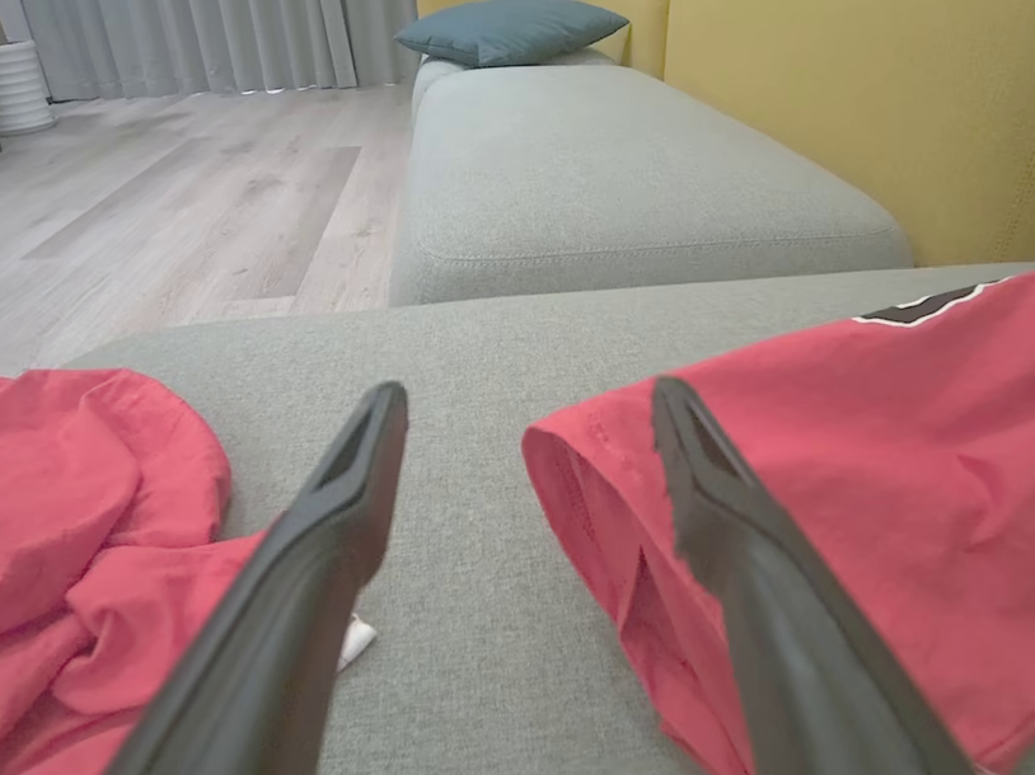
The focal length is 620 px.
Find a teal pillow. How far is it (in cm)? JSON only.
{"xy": [518, 29], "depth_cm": 157.3}
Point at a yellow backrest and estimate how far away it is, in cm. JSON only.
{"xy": [1020, 40], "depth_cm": 56.0}
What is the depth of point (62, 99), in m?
3.348
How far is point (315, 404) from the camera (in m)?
0.338
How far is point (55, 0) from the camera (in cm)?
310.8
